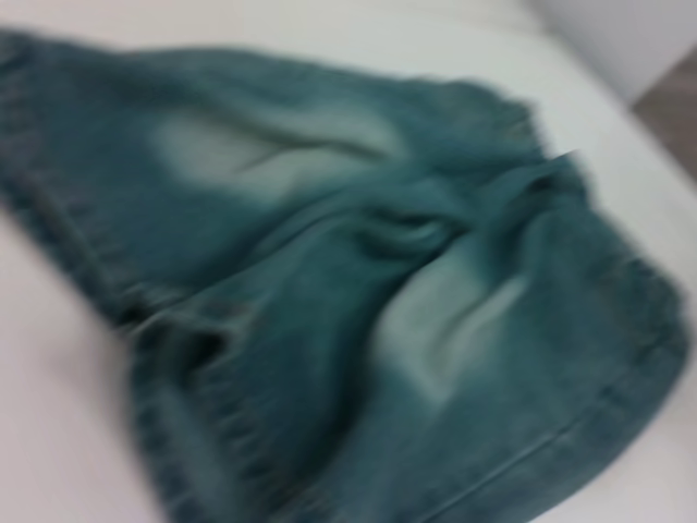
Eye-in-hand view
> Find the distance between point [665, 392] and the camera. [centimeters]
47.5 centimeters
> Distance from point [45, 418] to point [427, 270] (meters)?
0.220 meters
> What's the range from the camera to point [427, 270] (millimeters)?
386 millimeters
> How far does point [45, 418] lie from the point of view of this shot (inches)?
9.5 inches
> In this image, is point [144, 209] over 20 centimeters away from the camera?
yes
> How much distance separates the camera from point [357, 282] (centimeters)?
35.9 centimeters
